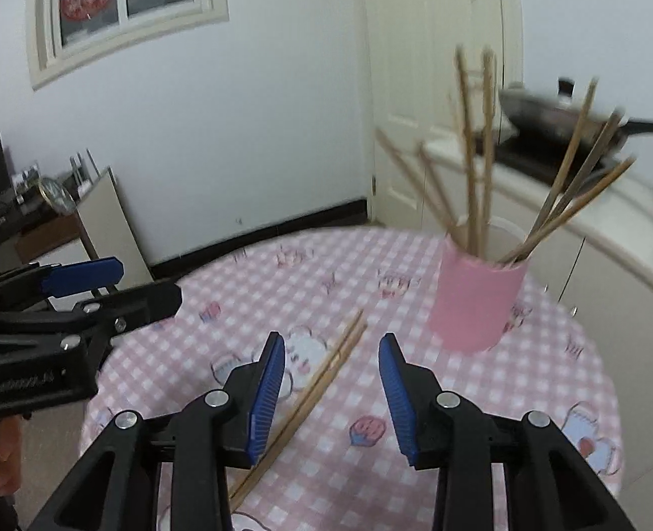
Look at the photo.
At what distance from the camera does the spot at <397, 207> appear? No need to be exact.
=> 1.7 meters
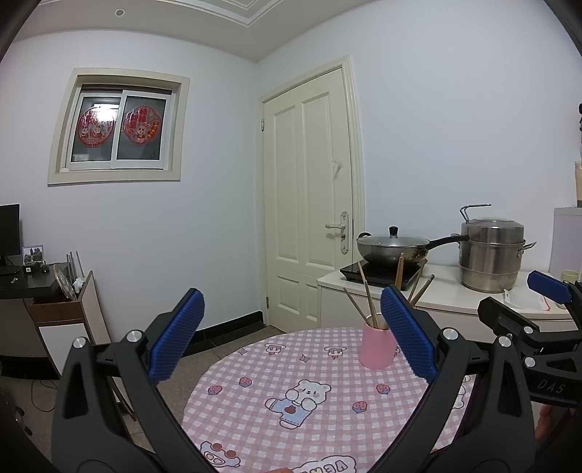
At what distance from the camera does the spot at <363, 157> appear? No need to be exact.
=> 1.2 meters
